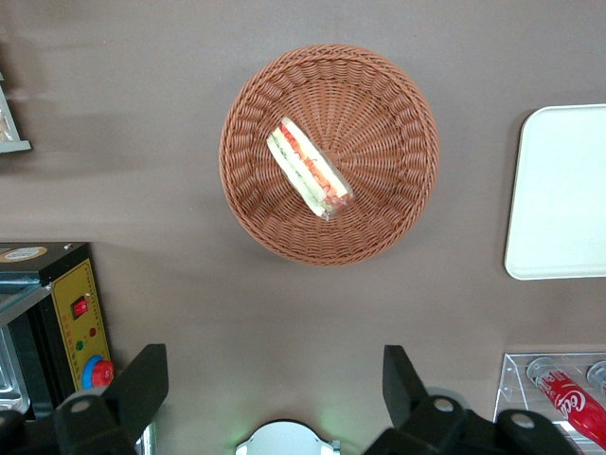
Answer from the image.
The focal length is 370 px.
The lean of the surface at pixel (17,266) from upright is 0°.
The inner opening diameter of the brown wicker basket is 273mm.
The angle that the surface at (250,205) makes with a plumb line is 30°.
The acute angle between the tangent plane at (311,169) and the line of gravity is 46°.
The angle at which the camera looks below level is 73°.
